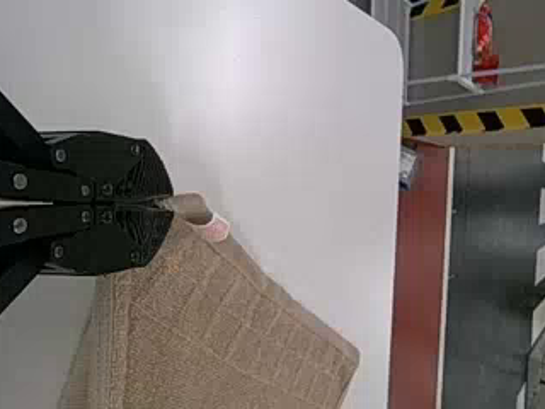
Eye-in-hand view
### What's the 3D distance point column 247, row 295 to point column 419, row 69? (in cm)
200.6 cm

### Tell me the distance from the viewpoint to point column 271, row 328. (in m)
0.308 m

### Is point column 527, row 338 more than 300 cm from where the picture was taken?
yes

